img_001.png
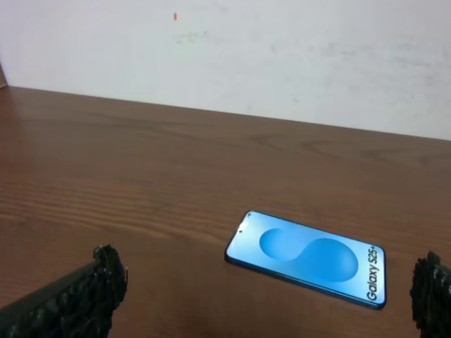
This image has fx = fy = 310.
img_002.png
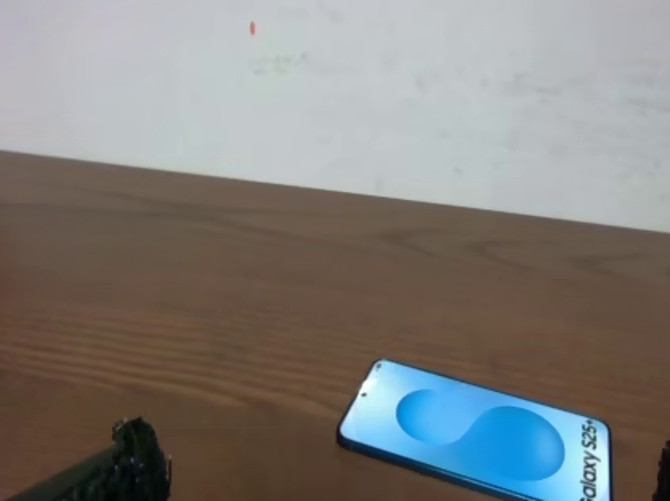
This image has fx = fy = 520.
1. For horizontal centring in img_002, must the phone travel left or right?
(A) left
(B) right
(A) left
